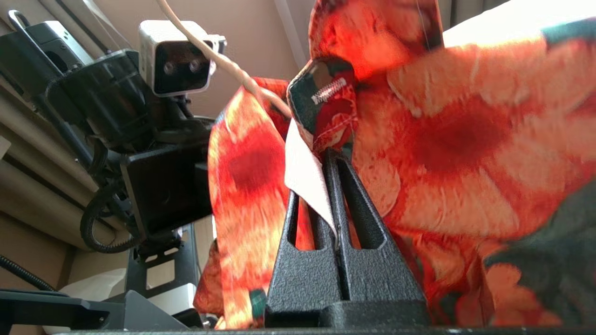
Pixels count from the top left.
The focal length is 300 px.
Seen from the camera, the point at column 292, row 29 lies at a depth of 85 centimetres.
